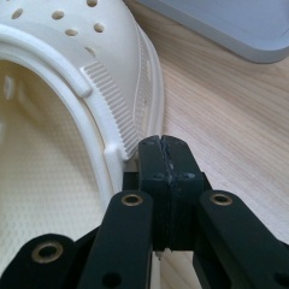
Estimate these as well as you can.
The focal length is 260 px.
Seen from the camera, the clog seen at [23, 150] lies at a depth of 0.172 m.
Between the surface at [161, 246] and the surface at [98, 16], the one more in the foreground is the surface at [161, 246].
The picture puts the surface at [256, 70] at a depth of 0.185 m.
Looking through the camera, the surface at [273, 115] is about 0.170 m away.
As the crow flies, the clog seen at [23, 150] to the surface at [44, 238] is 0.130 m.
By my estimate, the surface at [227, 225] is 0.062 m from the camera.
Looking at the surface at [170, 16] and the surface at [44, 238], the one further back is the surface at [170, 16].
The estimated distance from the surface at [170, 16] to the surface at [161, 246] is 0.192 m.
